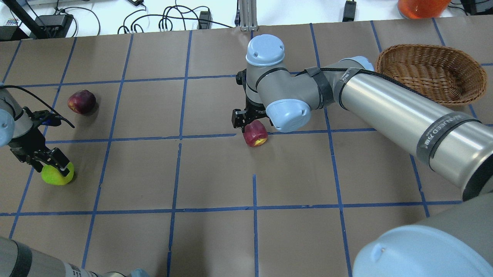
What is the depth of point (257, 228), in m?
0.763
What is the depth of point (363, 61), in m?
0.505
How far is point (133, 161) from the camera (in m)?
0.867
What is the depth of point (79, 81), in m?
1.014
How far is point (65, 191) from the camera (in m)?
0.836
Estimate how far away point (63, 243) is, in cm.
77.2
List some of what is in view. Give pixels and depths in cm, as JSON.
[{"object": "aluminium frame post", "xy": [247, 8], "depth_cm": 97.4}, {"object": "black power adapter", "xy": [349, 12], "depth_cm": 115.6}]
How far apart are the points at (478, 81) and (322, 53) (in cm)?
49.9
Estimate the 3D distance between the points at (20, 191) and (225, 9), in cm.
105.3
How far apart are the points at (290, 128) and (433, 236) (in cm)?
34.2
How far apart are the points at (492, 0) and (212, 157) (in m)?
1.257
